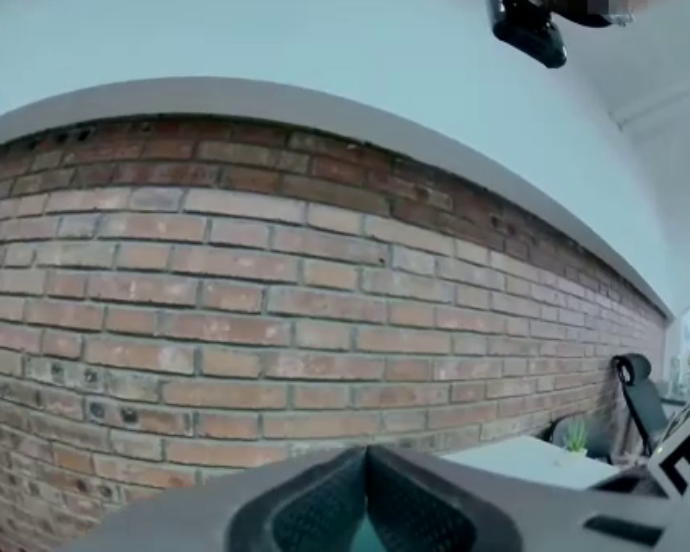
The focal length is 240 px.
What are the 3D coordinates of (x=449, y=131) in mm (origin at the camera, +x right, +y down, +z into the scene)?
(201, -298, 451)

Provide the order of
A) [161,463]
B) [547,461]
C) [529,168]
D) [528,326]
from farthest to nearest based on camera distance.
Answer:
[528,326]
[529,168]
[547,461]
[161,463]

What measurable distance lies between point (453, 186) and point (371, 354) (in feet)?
1.55

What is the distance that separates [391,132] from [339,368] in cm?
47.0

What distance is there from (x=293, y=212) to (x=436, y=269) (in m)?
0.33

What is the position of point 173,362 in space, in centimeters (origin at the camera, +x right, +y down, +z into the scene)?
(-30.4, 13.7, 36.7)

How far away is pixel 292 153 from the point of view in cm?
50.5

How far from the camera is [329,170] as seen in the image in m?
0.52

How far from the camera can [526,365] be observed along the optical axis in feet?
1.87

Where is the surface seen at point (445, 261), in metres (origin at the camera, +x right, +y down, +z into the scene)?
(0.231, -0.039, 0.552)

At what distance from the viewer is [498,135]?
1.656ft

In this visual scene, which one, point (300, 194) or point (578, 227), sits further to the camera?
point (578, 227)

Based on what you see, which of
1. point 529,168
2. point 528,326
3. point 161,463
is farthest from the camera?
point 528,326

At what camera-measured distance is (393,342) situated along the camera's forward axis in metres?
0.48

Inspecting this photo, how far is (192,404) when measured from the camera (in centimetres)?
35.8

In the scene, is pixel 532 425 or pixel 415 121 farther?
pixel 532 425

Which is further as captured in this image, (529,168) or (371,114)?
(529,168)

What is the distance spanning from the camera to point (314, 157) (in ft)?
1.69

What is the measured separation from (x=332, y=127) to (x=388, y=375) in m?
0.51

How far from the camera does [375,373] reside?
45.3 cm

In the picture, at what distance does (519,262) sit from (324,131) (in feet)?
2.04

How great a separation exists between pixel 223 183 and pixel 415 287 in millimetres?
440

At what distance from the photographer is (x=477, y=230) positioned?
23.64 inches
